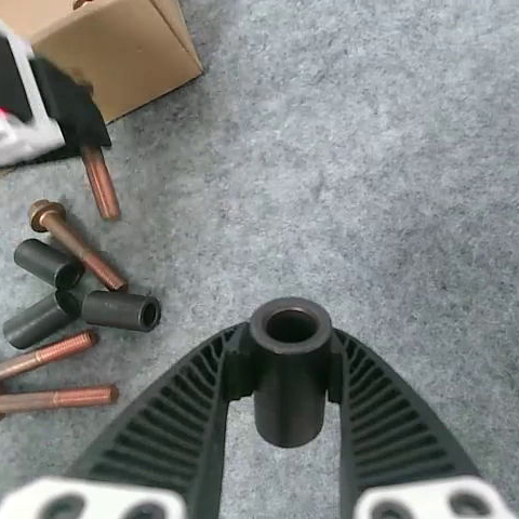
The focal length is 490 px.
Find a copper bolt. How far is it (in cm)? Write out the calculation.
Pixel: (47, 215)
Endpoints: (31, 204), (117, 272)
Size in the image = sqrt((117 - 31)**2 + (272 - 204)**2) = 110 px
Actual size ~ 6.2 cm
Distance from the camera = focal length * actual size / size in the image = 490 * 6.2 / 110 = 27.6 cm
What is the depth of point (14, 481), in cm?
24.3
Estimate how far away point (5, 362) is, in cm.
25.1
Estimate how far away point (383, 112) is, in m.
0.26
